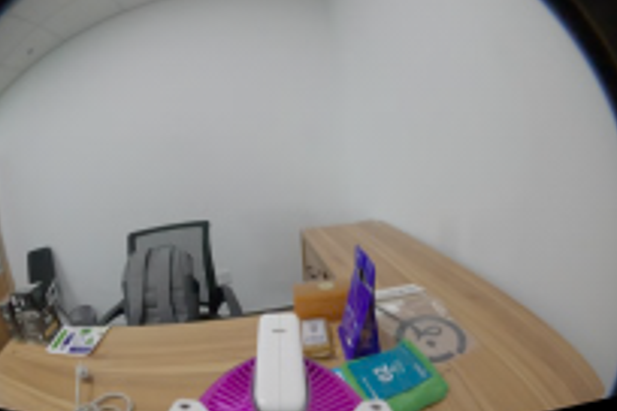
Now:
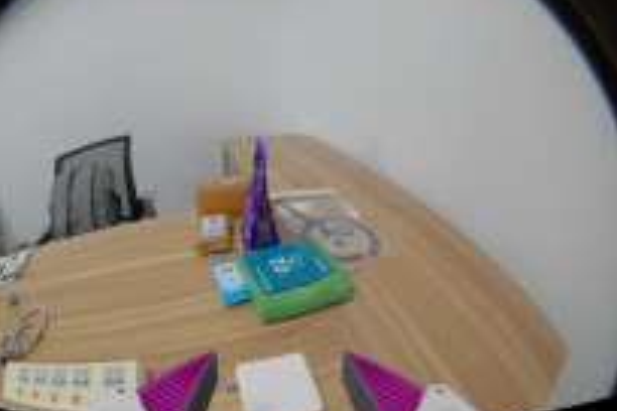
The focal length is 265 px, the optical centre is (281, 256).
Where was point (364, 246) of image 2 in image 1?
[453, 344]
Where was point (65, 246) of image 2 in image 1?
[147, 333]
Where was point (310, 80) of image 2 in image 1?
[378, 164]
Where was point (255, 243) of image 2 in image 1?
[357, 351]
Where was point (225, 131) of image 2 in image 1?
[299, 218]
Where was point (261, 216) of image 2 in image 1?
[365, 326]
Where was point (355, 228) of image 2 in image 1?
[443, 325]
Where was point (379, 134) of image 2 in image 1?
[452, 219]
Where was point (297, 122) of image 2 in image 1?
[369, 208]
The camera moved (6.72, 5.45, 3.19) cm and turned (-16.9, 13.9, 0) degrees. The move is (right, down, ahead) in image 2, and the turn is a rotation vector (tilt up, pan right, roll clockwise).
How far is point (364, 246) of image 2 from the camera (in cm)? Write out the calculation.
In image 1: (453, 344)
Lens distortion: too large to triangulate
Depth ≈ 50.5 cm
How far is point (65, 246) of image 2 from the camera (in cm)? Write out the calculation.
In image 1: (147, 333)
Lens distortion: too large to triangulate
Depth ≈ 48.1 cm
